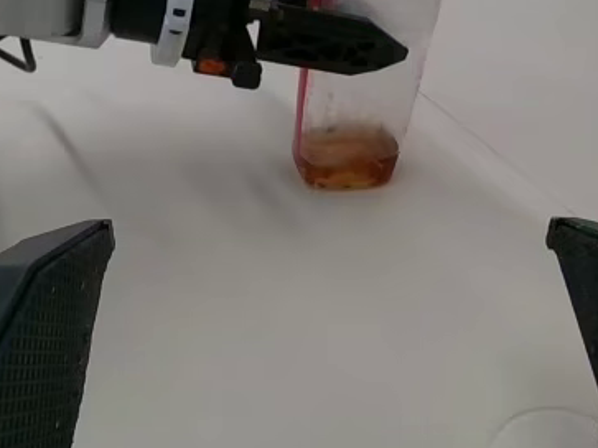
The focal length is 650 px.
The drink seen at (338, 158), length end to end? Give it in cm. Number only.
6.0
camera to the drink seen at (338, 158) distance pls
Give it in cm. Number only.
36.1
